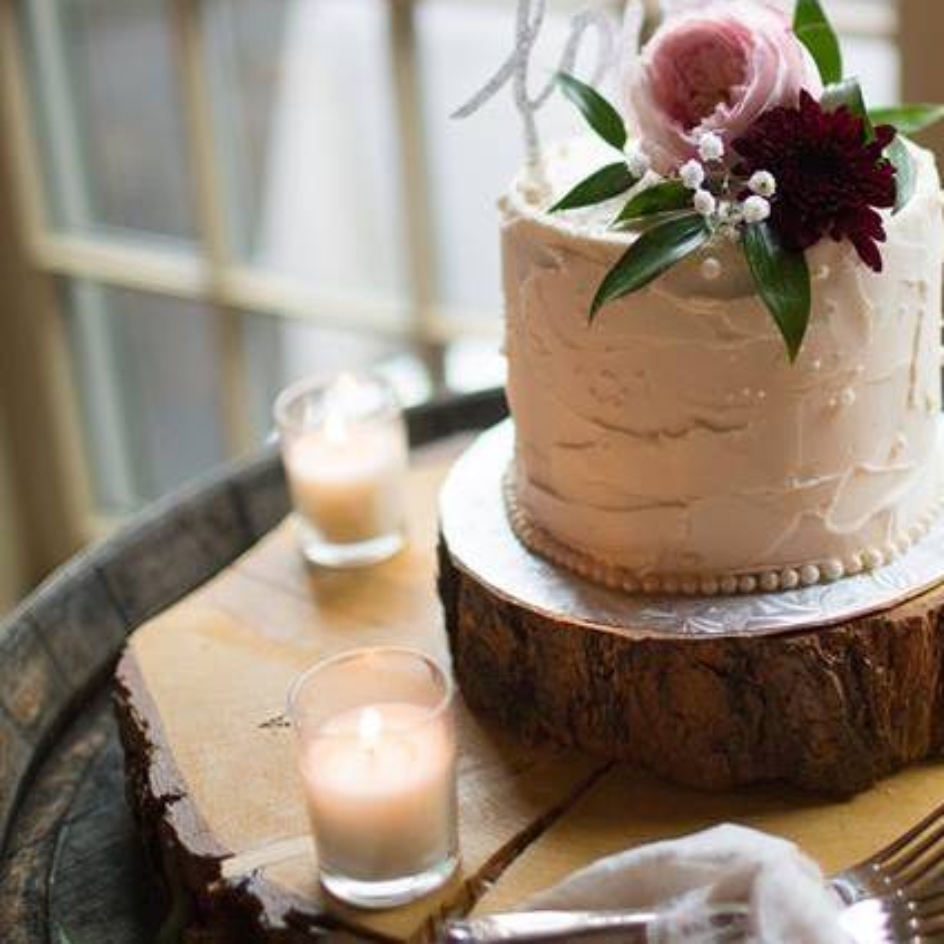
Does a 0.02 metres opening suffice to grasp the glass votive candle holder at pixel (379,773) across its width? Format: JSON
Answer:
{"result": false}
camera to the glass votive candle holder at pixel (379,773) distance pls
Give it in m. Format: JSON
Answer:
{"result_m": 0.947}
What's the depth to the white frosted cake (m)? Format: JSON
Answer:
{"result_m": 0.978}
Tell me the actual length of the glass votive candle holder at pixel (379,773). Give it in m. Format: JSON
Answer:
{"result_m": 0.078}
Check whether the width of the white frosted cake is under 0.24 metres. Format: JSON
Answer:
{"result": true}
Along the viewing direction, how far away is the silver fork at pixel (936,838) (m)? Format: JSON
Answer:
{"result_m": 0.968}
